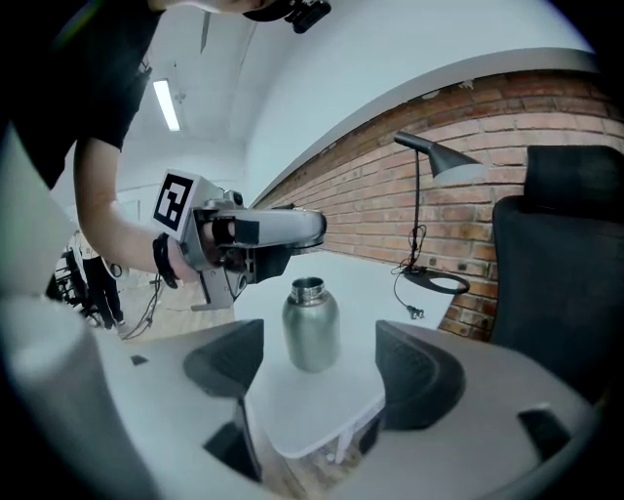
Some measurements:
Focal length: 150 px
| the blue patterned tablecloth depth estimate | not in this picture |
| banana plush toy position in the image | not in this picture |
